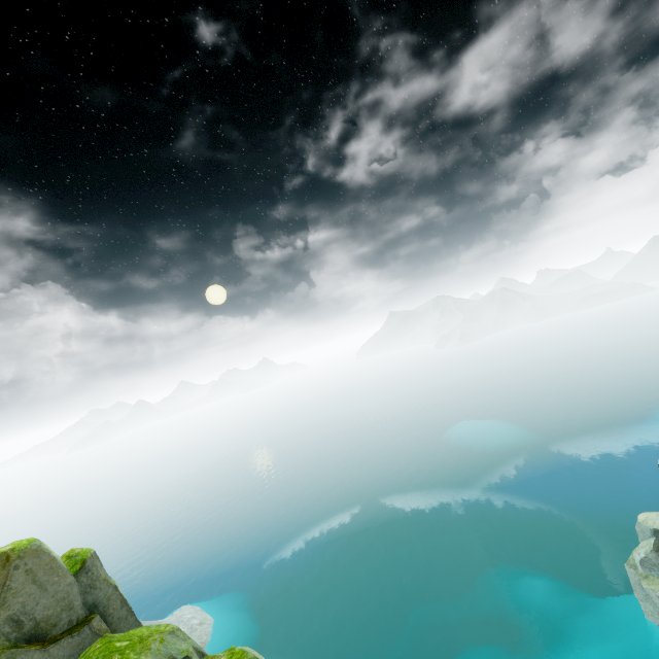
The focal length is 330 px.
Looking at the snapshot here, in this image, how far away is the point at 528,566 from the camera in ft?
153

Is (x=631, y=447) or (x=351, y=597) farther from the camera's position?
(x=631, y=447)

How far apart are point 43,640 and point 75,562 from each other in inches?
85.2

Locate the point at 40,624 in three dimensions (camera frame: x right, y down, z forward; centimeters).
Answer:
(-785, 802, 896)

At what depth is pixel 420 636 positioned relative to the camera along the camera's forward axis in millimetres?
41562

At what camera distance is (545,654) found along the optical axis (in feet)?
113

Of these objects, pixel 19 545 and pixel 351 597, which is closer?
pixel 19 545

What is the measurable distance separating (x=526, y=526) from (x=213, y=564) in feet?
225

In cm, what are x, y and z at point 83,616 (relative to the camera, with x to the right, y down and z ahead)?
(-742, 866, 995)

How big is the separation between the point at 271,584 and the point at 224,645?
19.2 m

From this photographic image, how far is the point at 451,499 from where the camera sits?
3000 inches

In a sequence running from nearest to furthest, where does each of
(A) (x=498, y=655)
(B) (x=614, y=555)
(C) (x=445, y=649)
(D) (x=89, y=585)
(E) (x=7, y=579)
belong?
(E) (x=7, y=579) < (D) (x=89, y=585) < (A) (x=498, y=655) < (C) (x=445, y=649) < (B) (x=614, y=555)

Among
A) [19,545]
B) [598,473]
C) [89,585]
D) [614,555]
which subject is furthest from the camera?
[598,473]

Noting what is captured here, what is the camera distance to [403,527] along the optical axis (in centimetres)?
7231

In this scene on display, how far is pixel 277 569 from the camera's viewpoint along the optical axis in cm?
6894

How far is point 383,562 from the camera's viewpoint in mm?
63781

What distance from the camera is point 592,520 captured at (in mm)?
56500

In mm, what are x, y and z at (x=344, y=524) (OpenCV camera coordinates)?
(3495, 45672, 77125)

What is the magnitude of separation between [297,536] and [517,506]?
49.1 m

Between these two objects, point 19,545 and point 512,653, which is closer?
point 19,545

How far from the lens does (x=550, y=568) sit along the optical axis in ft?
152

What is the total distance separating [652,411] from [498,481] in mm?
40835

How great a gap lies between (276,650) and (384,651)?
706 inches
